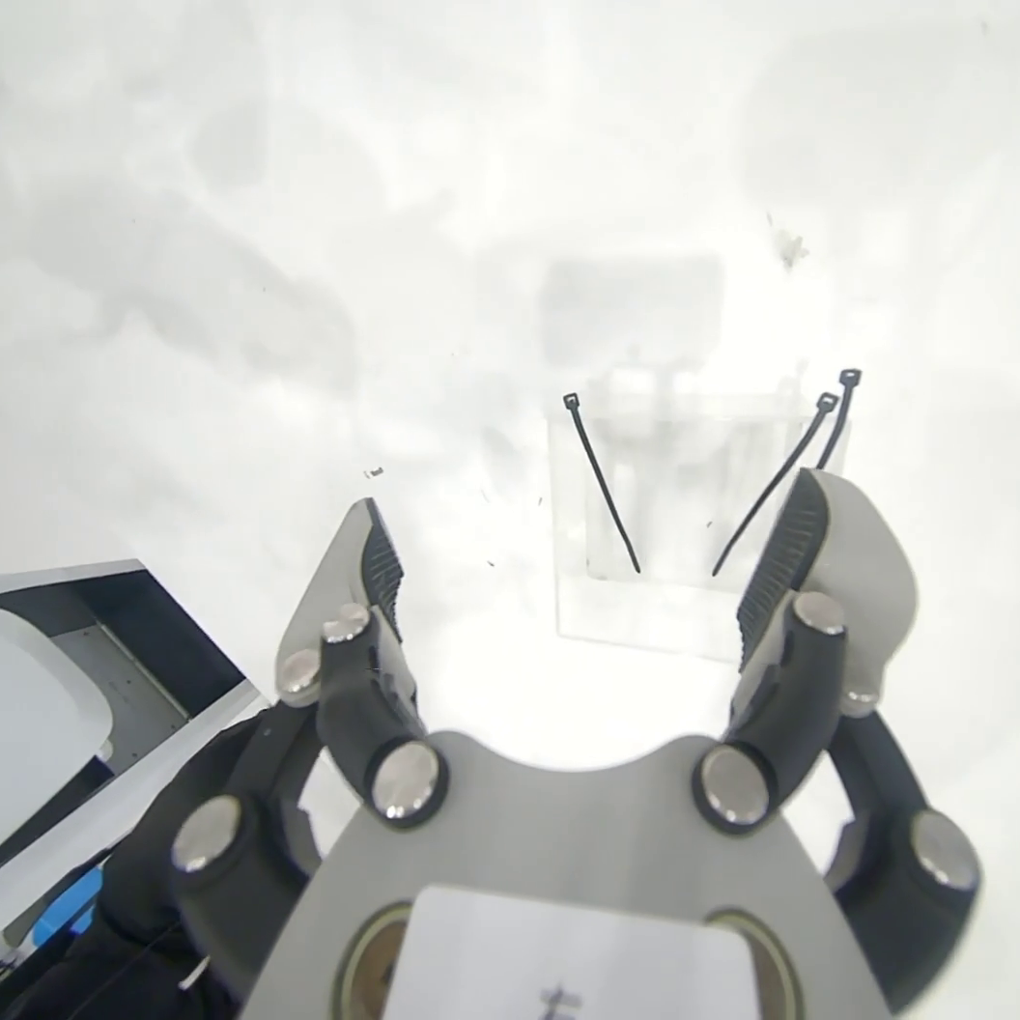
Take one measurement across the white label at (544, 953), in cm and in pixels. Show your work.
Physical size ≈ 3.8 cm
Edge pixels: (400, 953), (752, 953)
Size in the image = 752 - 400 = 352 px
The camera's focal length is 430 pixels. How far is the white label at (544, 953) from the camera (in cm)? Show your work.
Distance = focal length · physical size / size in the image = 430 · 3.8 / 352 = 4.6 cm
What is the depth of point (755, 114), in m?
0.14
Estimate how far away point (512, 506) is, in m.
0.21
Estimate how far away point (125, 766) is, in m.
0.36
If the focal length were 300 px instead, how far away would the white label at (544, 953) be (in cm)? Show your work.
Distance = focal length · physical size / size in the image = 300 · 3.8 / 352 = 3.2 cm
